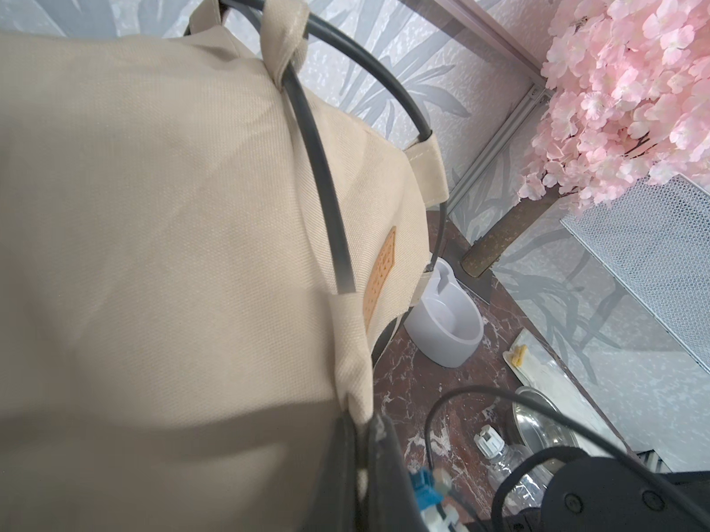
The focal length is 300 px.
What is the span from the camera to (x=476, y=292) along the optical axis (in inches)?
27.68

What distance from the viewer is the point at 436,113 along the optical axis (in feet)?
2.13

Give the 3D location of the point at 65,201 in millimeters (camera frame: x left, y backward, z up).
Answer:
(69, -73, 14)

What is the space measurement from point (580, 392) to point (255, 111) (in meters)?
0.82

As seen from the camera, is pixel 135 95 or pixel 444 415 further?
pixel 444 415

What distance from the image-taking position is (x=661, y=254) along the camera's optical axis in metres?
0.59

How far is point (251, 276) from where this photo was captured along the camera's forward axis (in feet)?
0.28

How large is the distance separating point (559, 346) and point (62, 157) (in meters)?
0.94

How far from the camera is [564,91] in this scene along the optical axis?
452 mm

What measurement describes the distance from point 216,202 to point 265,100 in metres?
0.04

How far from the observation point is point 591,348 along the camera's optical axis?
707mm

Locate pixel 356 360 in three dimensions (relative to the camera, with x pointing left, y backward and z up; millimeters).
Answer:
(-1, -84, -25)

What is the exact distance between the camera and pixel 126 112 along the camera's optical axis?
8.0 cm

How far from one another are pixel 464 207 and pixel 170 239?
94.3 cm

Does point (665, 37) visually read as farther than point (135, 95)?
Yes

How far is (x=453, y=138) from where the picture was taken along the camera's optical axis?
74.1 centimetres

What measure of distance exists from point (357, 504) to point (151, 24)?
0.47 metres

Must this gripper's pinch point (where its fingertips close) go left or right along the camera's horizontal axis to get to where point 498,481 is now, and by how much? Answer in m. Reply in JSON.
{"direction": "right", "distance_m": 0.196}

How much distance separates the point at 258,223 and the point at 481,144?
2.846 ft

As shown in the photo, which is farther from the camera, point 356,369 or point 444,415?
point 444,415

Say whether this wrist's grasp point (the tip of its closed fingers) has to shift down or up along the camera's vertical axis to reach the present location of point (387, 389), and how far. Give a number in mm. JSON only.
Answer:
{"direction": "down", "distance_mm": 118}

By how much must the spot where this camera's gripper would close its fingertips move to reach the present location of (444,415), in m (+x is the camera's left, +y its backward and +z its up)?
(-0.135, -0.355, -0.163)

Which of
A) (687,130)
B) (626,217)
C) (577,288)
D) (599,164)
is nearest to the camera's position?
(687,130)

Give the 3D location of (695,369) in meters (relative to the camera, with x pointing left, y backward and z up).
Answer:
(-0.677, -0.576, -0.193)

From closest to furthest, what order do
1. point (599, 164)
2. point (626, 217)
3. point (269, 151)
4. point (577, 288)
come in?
point (269, 151), point (599, 164), point (626, 217), point (577, 288)

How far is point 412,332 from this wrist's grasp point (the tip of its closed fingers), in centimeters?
43.4

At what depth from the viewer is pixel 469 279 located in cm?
72.1
